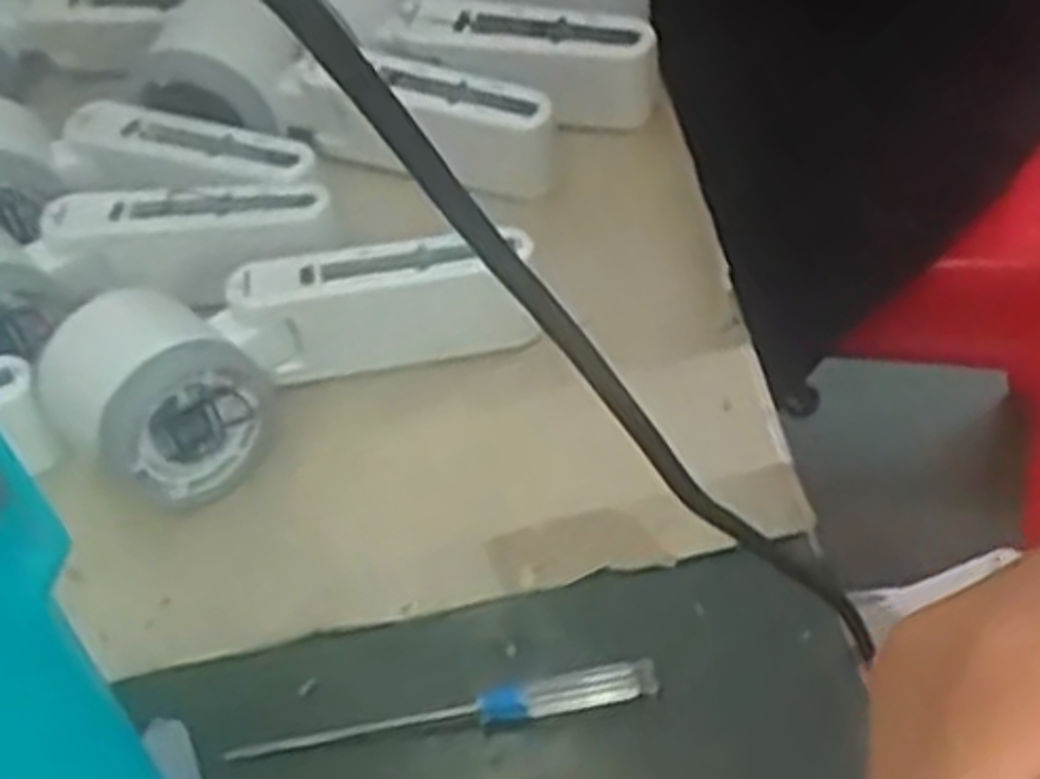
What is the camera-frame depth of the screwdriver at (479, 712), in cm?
37.9
